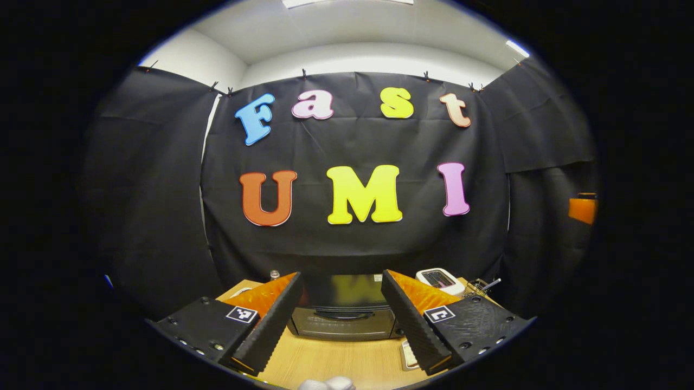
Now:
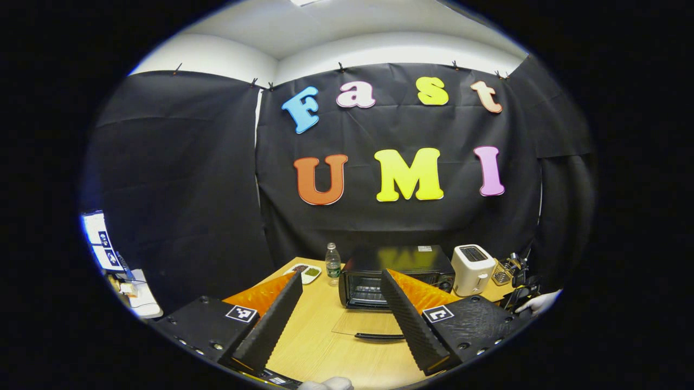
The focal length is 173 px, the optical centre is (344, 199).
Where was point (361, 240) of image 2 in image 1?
[311, 265]
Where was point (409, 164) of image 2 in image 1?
[364, 183]
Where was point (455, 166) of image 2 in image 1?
[415, 184]
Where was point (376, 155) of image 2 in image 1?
[329, 172]
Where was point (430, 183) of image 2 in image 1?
[387, 203]
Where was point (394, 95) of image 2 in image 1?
[355, 106]
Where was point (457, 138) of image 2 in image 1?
[420, 155]
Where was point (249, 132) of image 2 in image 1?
[198, 140]
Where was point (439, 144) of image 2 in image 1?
[399, 161]
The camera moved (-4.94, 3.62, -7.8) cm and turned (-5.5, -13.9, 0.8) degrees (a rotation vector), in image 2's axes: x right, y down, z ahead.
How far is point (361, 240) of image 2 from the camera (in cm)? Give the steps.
In image 1: (311, 265)
Lens distortion: too large to triangulate
Depth by eye ≈ 83.5 cm
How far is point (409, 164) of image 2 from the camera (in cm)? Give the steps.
In image 1: (364, 183)
Lens distortion: small
Without the rotation = (364, 183) rotated by (5.5, 13.9, -0.8) degrees = (409, 164)
Shift in x = 409 − 409 = 0 px, too small to triangulate
Depth by eye ≈ 77.3 cm
